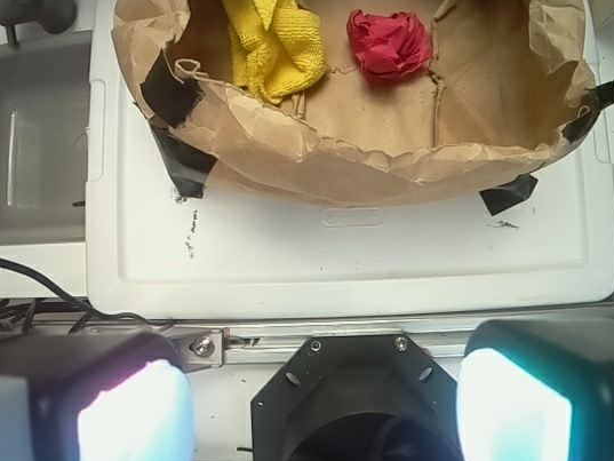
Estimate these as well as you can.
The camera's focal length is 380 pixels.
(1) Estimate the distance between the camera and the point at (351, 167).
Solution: That's 15.7 centimeters.
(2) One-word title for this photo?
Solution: Bag
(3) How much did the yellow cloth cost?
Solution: Can't tell from the photo.
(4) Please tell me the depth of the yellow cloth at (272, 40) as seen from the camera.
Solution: About 25.0 centimeters from the camera.
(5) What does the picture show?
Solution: An open brown paper bag holding a yellow cloth and a crumpled red item sits taped on a white plastic surface, with a gripper's glowing fingers at the bottom.
